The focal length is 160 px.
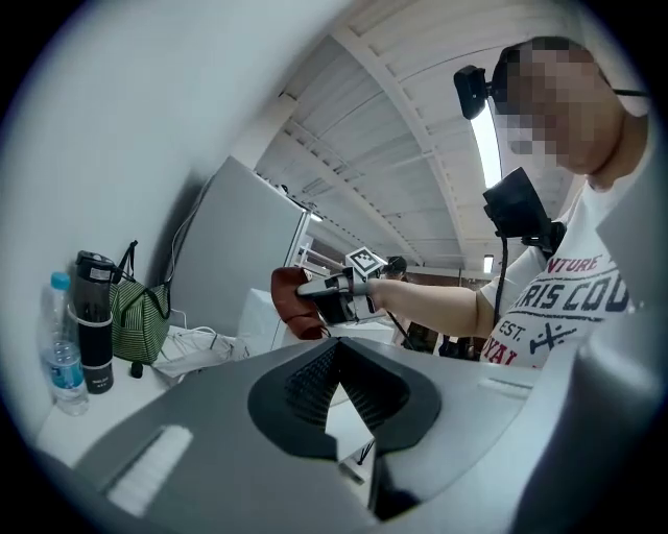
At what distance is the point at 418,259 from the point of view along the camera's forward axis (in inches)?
177.90

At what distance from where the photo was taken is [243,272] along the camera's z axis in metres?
0.68

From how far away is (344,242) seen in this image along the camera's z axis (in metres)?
5.16

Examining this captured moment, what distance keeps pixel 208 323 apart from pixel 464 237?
4260 mm

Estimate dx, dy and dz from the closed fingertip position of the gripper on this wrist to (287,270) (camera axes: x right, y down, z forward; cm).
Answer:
(-11.2, -3.8, 22.6)

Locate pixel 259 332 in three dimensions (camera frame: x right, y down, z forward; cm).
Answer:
(-18.7, 17.0, 34.9)

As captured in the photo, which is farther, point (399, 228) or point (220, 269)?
point (399, 228)

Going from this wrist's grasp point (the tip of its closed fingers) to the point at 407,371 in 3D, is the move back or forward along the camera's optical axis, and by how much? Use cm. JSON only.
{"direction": "back", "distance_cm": 4.9}

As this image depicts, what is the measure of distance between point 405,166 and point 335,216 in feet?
7.70

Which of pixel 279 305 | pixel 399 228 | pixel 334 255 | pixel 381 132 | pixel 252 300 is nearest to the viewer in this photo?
pixel 279 305

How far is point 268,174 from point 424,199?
3069mm

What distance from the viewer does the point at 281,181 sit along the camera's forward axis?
121.90 inches

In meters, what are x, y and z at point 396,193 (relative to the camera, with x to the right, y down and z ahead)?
(1.058, -1.218, 2.508)

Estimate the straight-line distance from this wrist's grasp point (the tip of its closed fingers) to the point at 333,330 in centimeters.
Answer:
25.4

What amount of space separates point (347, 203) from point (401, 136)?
1.91m

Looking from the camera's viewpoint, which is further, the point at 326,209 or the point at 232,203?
the point at 326,209

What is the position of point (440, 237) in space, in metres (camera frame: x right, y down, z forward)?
(2.507, -0.622, 3.307)

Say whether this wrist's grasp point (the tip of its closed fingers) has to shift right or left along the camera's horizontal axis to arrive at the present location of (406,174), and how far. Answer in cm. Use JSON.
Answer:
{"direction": "right", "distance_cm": 104.7}

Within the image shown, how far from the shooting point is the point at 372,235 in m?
4.44

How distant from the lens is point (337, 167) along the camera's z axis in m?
2.33

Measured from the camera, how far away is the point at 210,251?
1.803 feet

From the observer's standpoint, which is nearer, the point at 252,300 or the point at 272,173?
the point at 252,300

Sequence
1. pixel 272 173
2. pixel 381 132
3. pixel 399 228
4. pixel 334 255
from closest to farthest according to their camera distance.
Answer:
pixel 381 132, pixel 272 173, pixel 399 228, pixel 334 255

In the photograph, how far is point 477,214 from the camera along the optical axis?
7.008 ft

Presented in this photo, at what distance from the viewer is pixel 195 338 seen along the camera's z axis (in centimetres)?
43.2

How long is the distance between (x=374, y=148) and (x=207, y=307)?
235.6 cm

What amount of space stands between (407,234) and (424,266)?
1472mm
